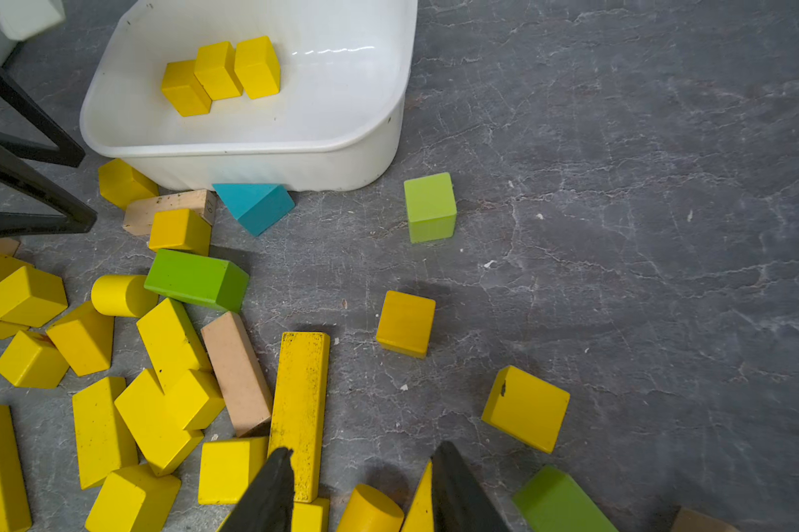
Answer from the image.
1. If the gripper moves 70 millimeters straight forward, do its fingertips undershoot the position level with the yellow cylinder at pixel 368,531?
No.
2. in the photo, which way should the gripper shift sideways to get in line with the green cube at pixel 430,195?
Right.
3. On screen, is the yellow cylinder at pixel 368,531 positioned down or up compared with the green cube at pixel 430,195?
Down.
